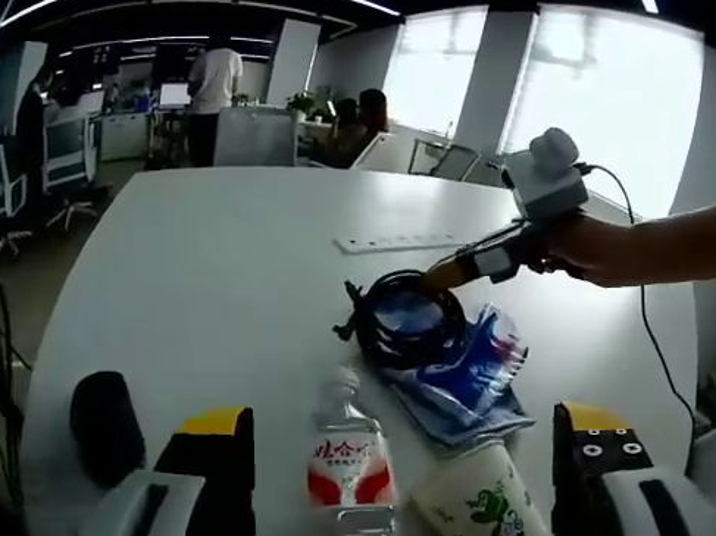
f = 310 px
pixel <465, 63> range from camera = 290.6 centimetres.
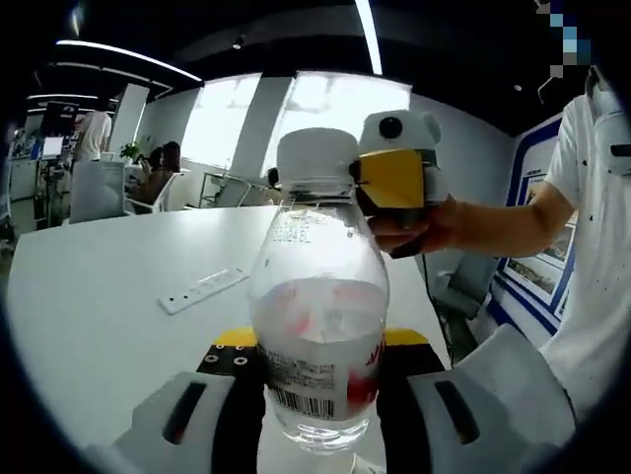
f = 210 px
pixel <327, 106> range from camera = 246.2 centimetres.
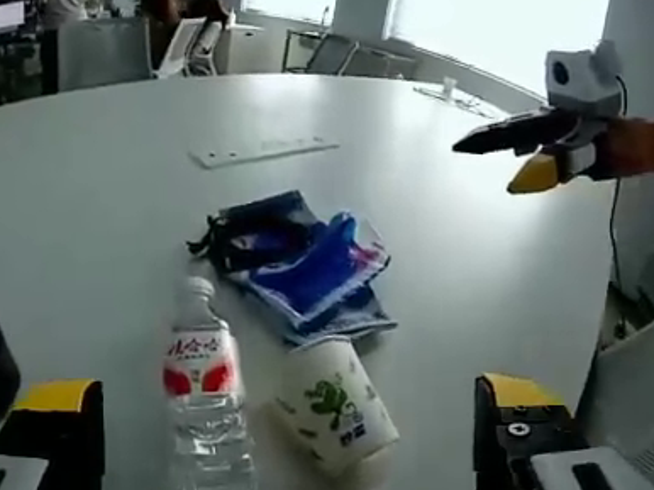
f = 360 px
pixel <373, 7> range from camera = 260.7 centimetres.
